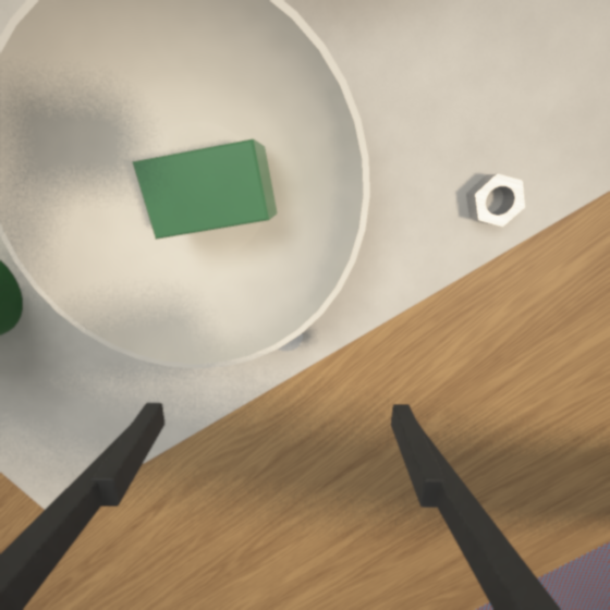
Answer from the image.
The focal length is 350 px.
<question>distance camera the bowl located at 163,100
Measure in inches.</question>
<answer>Its depth is about 7.7in.</answer>
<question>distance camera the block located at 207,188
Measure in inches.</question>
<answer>Its depth is about 6.8in.</answer>
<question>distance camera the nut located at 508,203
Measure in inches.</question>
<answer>Its depth is about 8.1in.</answer>
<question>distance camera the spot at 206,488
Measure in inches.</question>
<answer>Its depth is about 11.7in.</answer>
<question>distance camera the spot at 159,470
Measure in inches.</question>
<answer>Its depth is about 11.5in.</answer>
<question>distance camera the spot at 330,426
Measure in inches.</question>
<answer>Its depth is about 10.7in.</answer>
